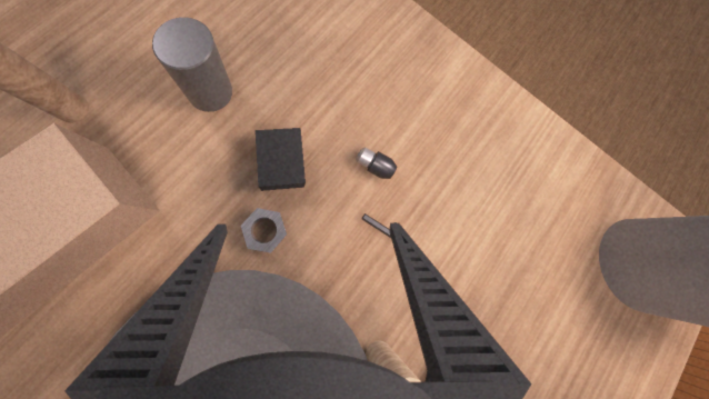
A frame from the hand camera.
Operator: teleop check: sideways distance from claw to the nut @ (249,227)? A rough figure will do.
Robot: left 5 cm
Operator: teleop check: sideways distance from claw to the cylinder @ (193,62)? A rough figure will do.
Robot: left 8 cm
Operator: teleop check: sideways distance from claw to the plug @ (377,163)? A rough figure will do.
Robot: right 5 cm
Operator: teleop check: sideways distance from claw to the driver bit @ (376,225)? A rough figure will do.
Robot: right 5 cm
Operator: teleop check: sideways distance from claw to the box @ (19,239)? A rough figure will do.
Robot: left 17 cm
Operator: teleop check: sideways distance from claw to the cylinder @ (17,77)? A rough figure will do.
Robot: left 19 cm
